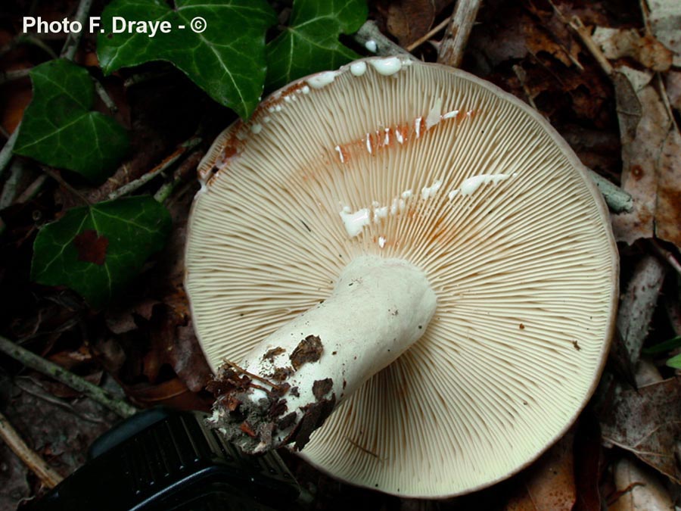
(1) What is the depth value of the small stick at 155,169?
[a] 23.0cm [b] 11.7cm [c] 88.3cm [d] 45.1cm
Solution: [a]
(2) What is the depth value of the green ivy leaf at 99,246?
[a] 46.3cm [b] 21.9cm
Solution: [b]
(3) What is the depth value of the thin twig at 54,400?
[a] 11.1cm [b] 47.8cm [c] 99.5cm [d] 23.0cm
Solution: [d]
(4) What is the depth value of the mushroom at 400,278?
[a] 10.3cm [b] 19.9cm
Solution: [b]
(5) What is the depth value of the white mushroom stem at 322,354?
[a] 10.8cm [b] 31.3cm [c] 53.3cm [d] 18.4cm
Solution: [d]
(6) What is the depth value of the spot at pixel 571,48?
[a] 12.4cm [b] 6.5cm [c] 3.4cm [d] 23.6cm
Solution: [d]
